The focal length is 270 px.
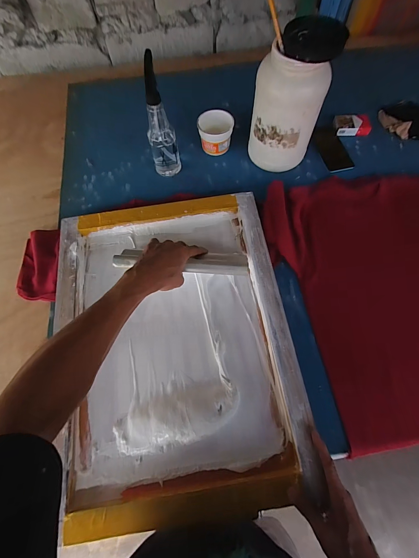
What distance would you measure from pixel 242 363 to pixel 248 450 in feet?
0.48

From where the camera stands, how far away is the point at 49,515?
0.767 feet

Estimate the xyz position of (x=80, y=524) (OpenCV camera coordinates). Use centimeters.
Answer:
(-20.0, 38.1, 41.4)

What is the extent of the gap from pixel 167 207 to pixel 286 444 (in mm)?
545

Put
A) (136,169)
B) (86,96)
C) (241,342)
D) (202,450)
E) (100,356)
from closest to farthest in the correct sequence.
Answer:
(100,356) < (202,450) < (241,342) < (136,169) < (86,96)

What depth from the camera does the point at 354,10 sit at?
990mm

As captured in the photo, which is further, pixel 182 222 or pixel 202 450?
pixel 182 222

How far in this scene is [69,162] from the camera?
29.85 inches

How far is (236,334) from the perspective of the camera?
1.788 ft

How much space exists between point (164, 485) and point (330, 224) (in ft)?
2.08

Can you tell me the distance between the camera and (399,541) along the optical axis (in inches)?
43.72

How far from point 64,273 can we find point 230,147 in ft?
1.80

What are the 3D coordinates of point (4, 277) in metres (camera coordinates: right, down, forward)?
(-0.476, -0.004, 0.618)

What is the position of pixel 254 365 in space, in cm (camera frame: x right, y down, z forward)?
(8.9, 17.0, 52.1)

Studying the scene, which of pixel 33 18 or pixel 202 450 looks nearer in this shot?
pixel 202 450

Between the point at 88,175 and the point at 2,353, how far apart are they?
1.598 ft

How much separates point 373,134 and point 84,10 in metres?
1.02

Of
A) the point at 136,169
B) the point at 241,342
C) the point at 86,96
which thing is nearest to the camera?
the point at 241,342

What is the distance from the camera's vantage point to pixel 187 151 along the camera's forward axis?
761 mm

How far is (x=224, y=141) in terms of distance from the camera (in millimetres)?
704

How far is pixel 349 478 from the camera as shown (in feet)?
3.87

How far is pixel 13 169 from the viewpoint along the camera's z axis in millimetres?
759

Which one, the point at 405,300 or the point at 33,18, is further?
the point at 33,18
